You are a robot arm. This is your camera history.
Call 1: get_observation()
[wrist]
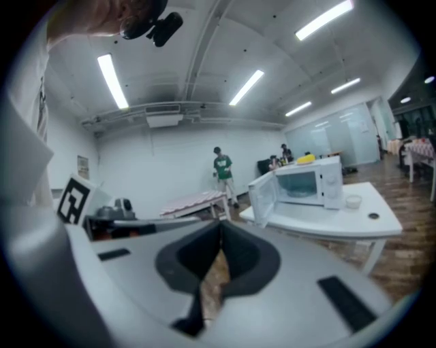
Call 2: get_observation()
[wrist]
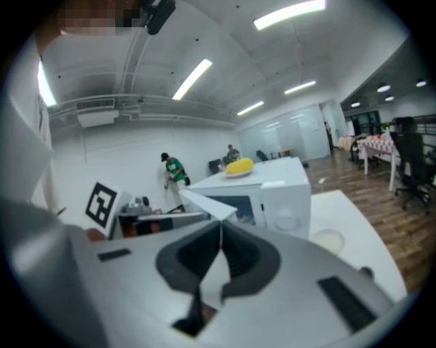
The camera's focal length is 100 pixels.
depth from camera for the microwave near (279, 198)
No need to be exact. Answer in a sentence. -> From the look of it, the microwave near (279, 198) is 0.2 m from the camera.
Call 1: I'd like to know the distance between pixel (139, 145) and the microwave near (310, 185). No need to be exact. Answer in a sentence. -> The Euclidean distance from pixel (139, 145) to the microwave near (310, 185) measures 3.8 m.
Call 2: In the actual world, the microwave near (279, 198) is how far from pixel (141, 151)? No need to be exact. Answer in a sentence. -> A straight line from the microwave near (279, 198) to pixel (141, 151) would be 3.3 m long.
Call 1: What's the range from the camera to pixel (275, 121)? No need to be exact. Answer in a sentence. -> The camera depth at pixel (275, 121) is 4.8 m.
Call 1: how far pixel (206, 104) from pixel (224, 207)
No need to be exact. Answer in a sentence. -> The actual distance between pixel (206, 104) and pixel (224, 207) is close to 2.6 m.
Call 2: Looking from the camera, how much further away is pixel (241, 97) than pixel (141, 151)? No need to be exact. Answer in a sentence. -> The depth gap between pixel (141, 151) and the farther pixel (241, 97) is 1.7 m.
